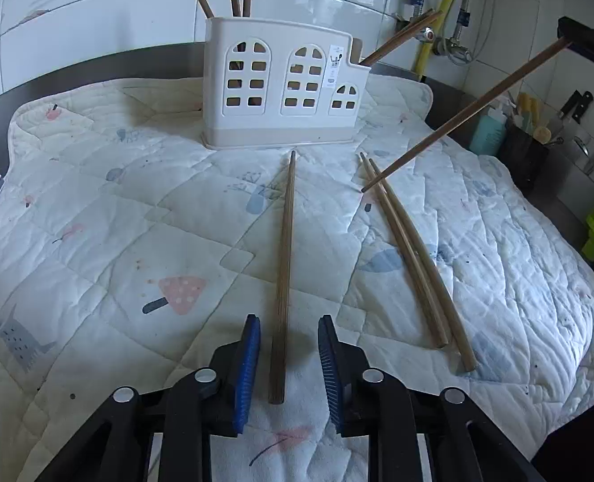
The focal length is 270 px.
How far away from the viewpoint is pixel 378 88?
442mm

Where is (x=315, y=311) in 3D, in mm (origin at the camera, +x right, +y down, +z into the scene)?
(10, 38, 143)

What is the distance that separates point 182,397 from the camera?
0.203 feet

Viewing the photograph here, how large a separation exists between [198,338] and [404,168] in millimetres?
293

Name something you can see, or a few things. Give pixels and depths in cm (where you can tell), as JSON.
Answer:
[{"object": "white quilted cloth", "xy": [87, 242], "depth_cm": 14.9}, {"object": "raised chopstick", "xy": [465, 113]}, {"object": "quilt", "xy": [246, 281], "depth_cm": 15.1}, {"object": "white utensil holder", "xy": [283, 91], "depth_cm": 25.5}]

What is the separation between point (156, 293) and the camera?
13.3 centimetres

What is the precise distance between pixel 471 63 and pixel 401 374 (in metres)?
0.778

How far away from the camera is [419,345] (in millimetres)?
135

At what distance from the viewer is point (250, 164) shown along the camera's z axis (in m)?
0.250

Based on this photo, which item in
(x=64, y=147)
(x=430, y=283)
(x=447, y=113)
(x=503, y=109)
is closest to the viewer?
(x=430, y=283)

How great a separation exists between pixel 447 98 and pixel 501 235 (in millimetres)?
465

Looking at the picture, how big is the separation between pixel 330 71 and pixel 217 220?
20.7 cm

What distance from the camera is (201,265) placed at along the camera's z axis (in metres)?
0.153

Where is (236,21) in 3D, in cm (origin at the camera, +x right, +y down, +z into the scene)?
(-5.2, -20.0, 18.5)

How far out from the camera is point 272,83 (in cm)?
24.4

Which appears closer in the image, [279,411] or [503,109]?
[279,411]

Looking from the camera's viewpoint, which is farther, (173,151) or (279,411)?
(173,151)

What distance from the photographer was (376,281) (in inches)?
6.50
